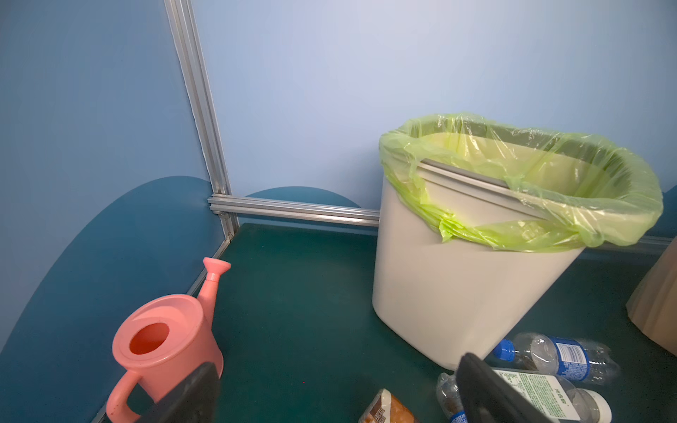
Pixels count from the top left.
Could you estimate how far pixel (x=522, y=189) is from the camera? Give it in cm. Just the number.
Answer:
19.2
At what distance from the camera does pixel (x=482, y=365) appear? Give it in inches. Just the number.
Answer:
3.3
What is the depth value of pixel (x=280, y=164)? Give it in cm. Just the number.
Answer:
56.1
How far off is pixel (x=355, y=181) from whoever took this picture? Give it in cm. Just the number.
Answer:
56.6
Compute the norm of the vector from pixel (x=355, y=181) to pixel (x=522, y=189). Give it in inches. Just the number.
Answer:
15.6
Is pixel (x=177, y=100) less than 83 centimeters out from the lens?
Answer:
yes
